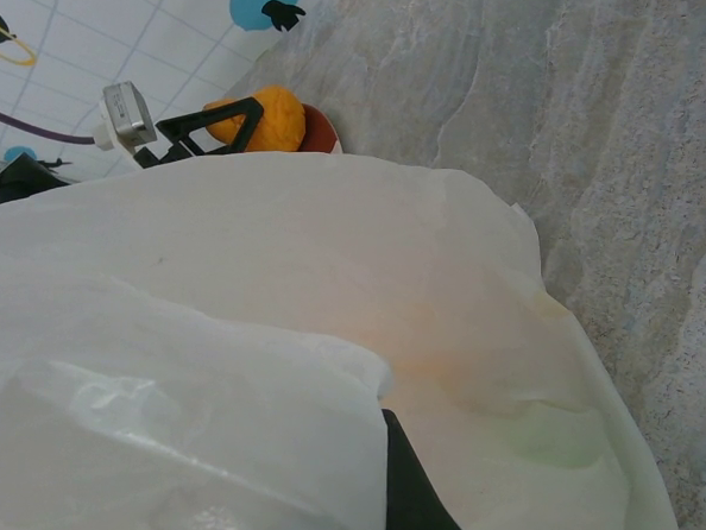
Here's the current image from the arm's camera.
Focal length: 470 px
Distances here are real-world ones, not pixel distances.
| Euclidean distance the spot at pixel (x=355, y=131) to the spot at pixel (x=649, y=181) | 22.2 centimeters |
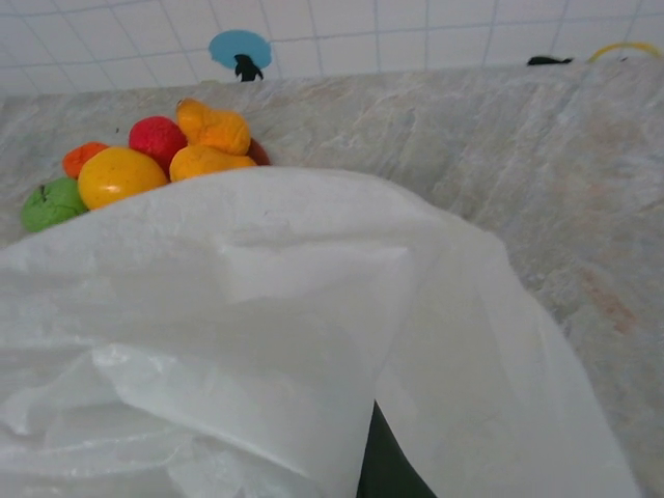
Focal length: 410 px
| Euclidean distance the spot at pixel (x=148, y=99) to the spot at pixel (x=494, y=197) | 49.3 centimeters |
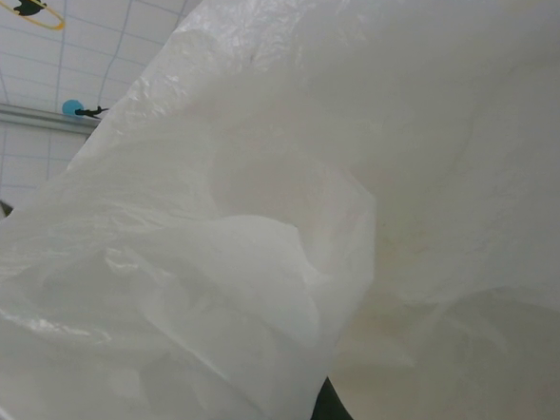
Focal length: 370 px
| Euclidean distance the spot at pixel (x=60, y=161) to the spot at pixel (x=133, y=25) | 39.8 centimeters |
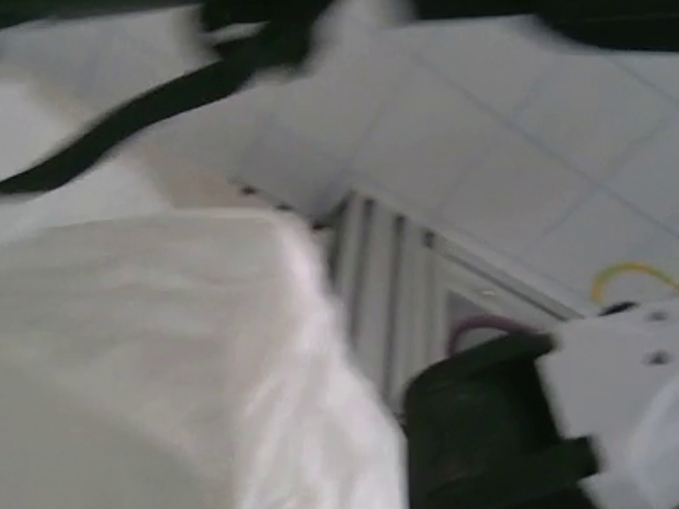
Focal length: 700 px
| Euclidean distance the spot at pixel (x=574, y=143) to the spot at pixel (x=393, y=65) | 14.8 centimeters |
